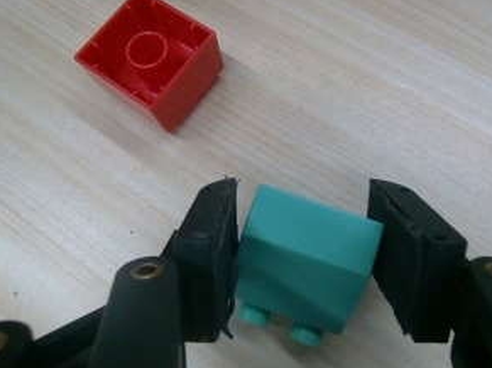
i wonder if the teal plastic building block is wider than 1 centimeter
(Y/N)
Y.

